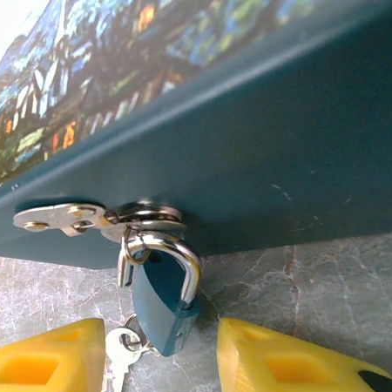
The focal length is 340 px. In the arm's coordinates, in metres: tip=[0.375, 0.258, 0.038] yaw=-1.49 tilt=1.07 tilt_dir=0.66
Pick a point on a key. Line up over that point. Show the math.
Key: at (115, 365)
Spot straight below the gripper: (169, 334)
Offset right in the image: about -0.047 m
Offset up in the image: about -0.011 m
Image right, in the arm's axes = (cos(yaw), sin(yaw)) = (cos(-1.49), sin(-1.49)) = (0.081, -0.997)
Image up, in the arm's axes = (-sin(yaw), cos(yaw)) = (0.997, 0.081)
Move = offset right * image right + offset up * image up = -0.047 * (0.081, -0.997) + (-0.011) * (0.997, 0.081) = (-0.015, 0.046) m
Target = tip + move = (0.375, 0.258) + (-0.015, 0.046) = (0.360, 0.304) m
Length of the move = sqrt((-0.015)^2 + 0.046^2) = 0.048 m
Lined up to begin with (within 0.02 m)? 0.048 >= 0.02, so no
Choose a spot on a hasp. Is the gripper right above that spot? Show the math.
Hasp: at (67, 215)
Spot straight below the gripper: (169, 334)
Offset right in the image: about 0.008 m, ignoring height (the point only appears left of the landing spot because of the viewpoint)
Offset up in the image: about 0.023 m
Image right, in the arm's axes = (cos(yaw), sin(yaw)) = (cos(-1.49), sin(-1.49)) = (0.081, -0.997)
Image up, in the arm's axes = (-sin(yaw), cos(yaw)) = (0.997, 0.081)
Move = offset right * image right + offset up * image up = 0.008 * (0.081, -0.997) + 0.023 * (0.997, 0.081) = (0.024, -0.006) m
Target = tip + move = (0.375, 0.258) + (0.024, -0.006) = (0.399, 0.252) m
Length of the move = sqrt(0.024^2 + (-0.006)^2) = 0.025 m
Lined up (within 0.02 m)? 0.025 >= 0.02, so no
